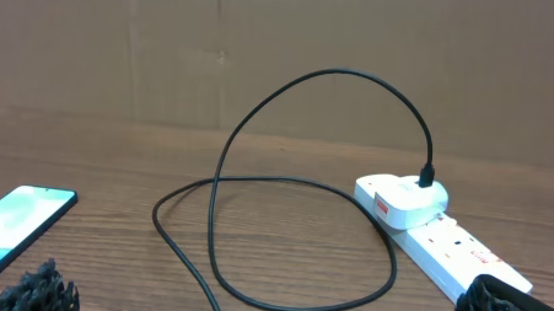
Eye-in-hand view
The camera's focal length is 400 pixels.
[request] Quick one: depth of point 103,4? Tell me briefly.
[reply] Roughly 60.0 centimetres.
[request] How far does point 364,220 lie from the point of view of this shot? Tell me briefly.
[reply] Roughly 44.4 centimetres from the viewpoint.
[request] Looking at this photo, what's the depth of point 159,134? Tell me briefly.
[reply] It's about 62.6 centimetres away.
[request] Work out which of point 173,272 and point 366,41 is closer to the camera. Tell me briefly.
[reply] Point 173,272 is closer to the camera.
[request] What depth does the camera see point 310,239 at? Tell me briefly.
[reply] That's 41.1 centimetres.
